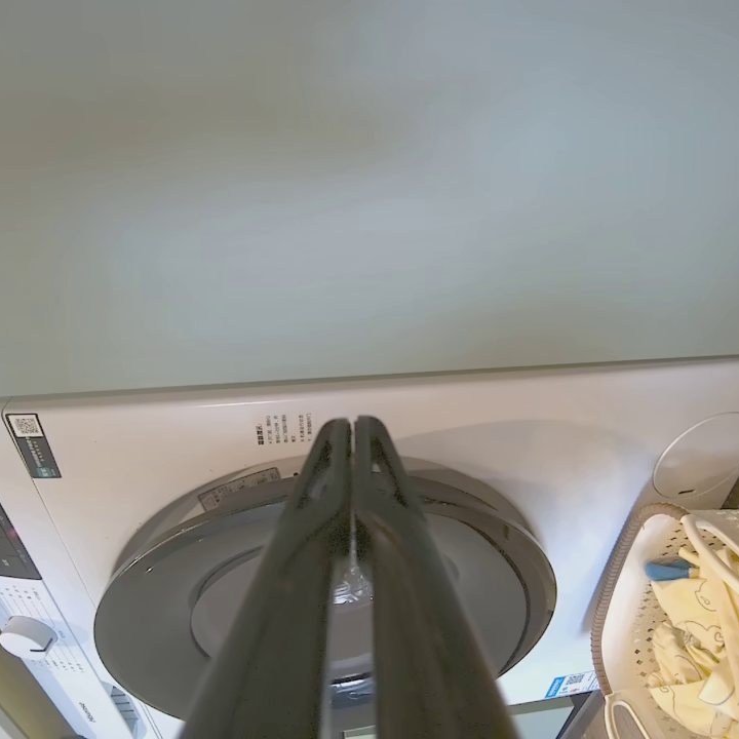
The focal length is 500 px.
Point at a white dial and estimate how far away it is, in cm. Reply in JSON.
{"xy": [28, 637], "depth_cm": 51.3}
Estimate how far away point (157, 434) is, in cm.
39.1
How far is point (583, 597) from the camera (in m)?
0.595
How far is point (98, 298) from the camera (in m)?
0.331
